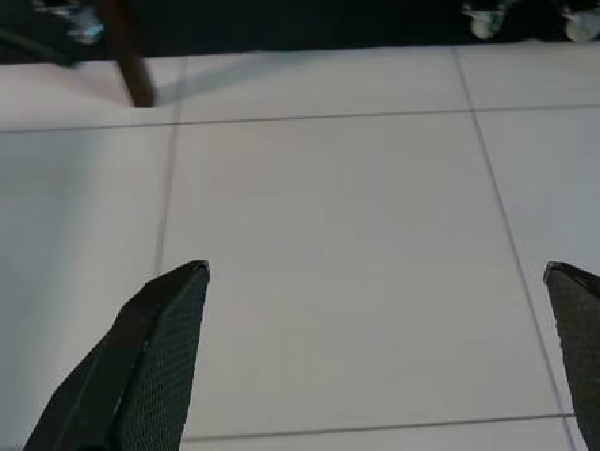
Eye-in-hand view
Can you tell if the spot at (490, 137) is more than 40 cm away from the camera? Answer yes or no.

Yes

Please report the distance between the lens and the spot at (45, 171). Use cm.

90.3

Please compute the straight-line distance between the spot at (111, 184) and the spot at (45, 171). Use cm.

11.9

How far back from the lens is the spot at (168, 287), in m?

0.098

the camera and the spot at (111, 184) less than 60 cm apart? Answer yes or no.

No

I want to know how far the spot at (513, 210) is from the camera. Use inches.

32.1

